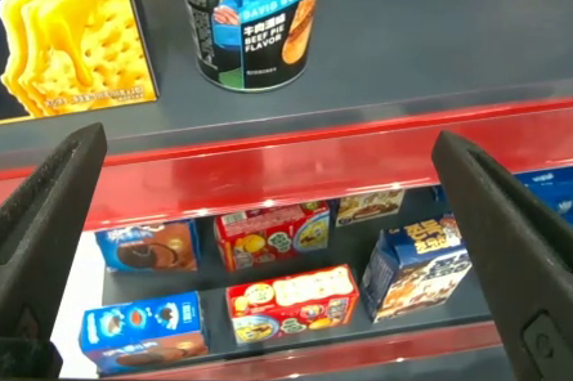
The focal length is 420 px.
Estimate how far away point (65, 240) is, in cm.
9.9
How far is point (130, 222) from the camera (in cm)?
22.4
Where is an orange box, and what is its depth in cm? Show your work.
Pixel: (291, 304)
Endpoints: (231, 316), (358, 291)
Span in the image = √((358 - 231)² + (316 - 291)²) = 129 px
Actual span ≈ 14.4 cm
Depth = focal length × actual span / span in the image = 420 × 14.4 / 129 = 46.9 cm
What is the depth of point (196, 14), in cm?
20.5
